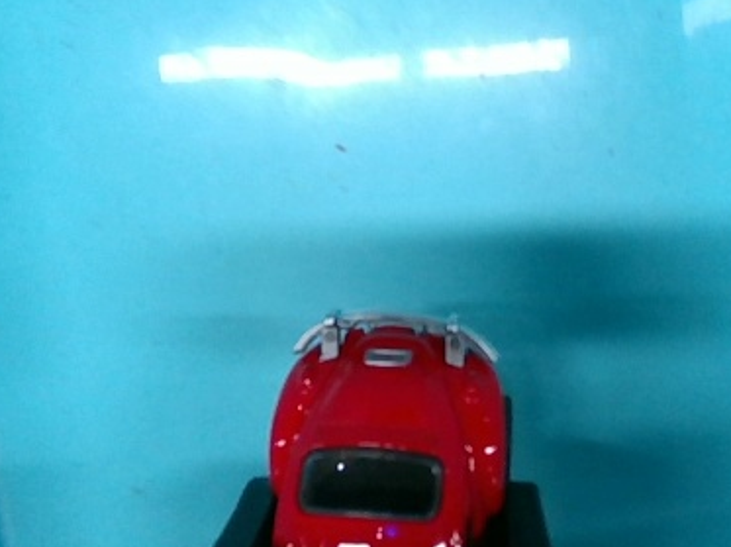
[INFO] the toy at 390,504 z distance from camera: 127 mm
